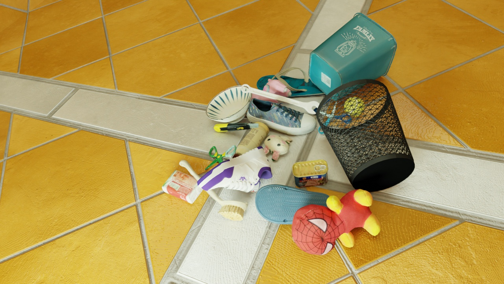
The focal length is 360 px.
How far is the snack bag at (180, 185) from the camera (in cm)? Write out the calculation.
Edges: (167, 179), (200, 193)
Actual size parallel to the image plane ≈ 11.0 cm
Size in the image = √((200 - 167)² + (193 - 179)²) = 36 px
Distance = focal length · actual size / size in the image = 360 · 11.0 / 36 = 110.0 cm
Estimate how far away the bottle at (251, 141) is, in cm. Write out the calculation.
Edges: (260, 121), (235, 157)
Actual size parallel to the image plane ≈ 13.9 cm
Size in the image = √((260 - 235)² + (157 - 121)²) = 44 px
Distance = focal length · actual size / size in the image = 360 · 13.9 / 44 = 113.7 cm
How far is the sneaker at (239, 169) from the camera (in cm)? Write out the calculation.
Edges: (198, 186), (267, 157)
Actual size parallel to the image plane ≈ 21.2 cm
Size in the image = √((267 - 198)² + (186 - 157)²) = 75 px
Distance = focal length · actual size / size in the image = 360 · 21.2 / 75 = 101.8 cm
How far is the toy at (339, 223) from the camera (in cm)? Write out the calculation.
Edges: (292, 239), (375, 216)
Actual size parallel to the image plane ≈ 21.1 cm
Size in the image = √((375 - 292)² + (239 - 216)²) = 86 px
Distance = focal length · actual size / size in the image = 360 · 21.1 / 86 = 88.3 cm
